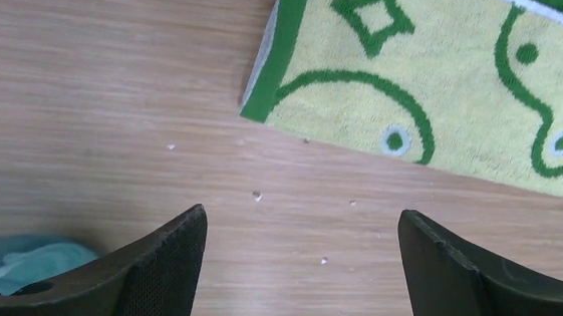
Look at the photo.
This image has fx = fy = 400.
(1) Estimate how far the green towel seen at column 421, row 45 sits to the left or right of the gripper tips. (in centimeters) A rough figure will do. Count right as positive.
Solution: +6
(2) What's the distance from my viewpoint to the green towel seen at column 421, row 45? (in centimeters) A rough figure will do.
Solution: 22
